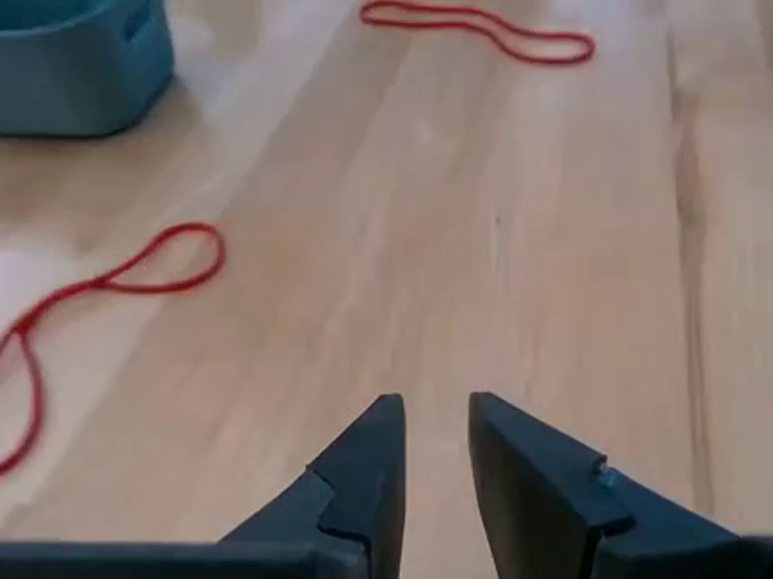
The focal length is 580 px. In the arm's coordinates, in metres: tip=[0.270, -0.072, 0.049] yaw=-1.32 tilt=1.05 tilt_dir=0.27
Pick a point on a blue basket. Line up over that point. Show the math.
Blue basket: pixel (15, 68)
Going straight down, the gripper lands at: (424, 539)
Gap right in the picture: about -0.179 m
Gap up in the picture: about 0.206 m
Picture right, in the arm's axes = (cos(yaw), sin(yaw)) = (cos(-1.32), sin(-1.32)) = (0.248, -0.969)
Picture up, in the arm's axes = (-sin(yaw), cos(yaw)) = (0.969, 0.248)
Move = gap right * picture right + gap up * picture up = -0.179 * (0.248, -0.969) + 0.206 * (0.969, 0.248) = (0.155, 0.225) m
Goal = tip + move = (0.270, -0.072) + (0.155, 0.225) = (0.425, 0.153) m
Length of the move = sqrt(0.155^2 + 0.225^2) = 0.273 m
Lined up already (within 0.02 m)? 0.273 >= 0.02, so no
